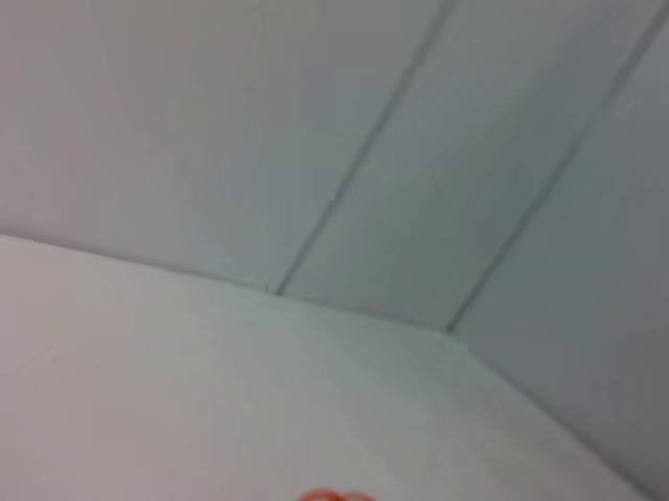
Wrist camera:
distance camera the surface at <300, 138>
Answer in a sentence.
The surface at <300, 138> appears at a camera distance of 51.7 centimeters.
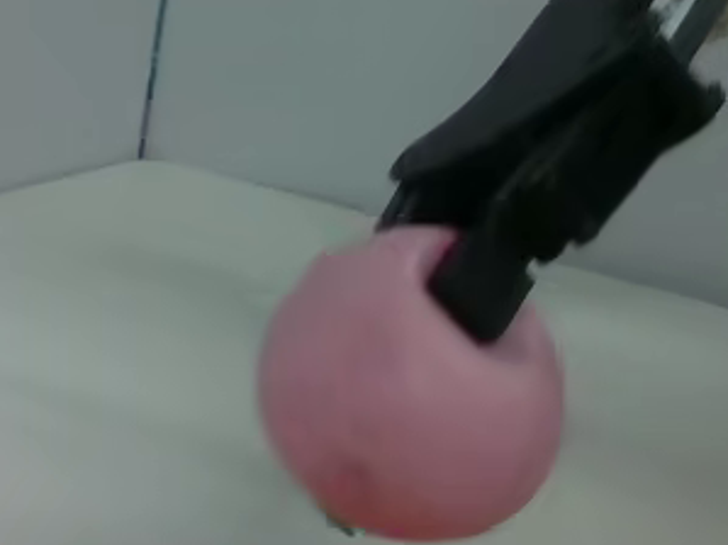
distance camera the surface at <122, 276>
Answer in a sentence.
The surface at <122, 276> appears at a camera distance of 64.6 centimeters.
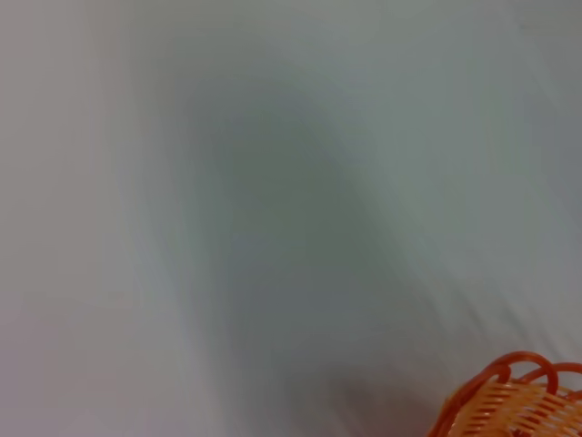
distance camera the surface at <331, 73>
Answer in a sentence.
The surface at <331, 73> appears at a camera distance of 29.9 centimeters.
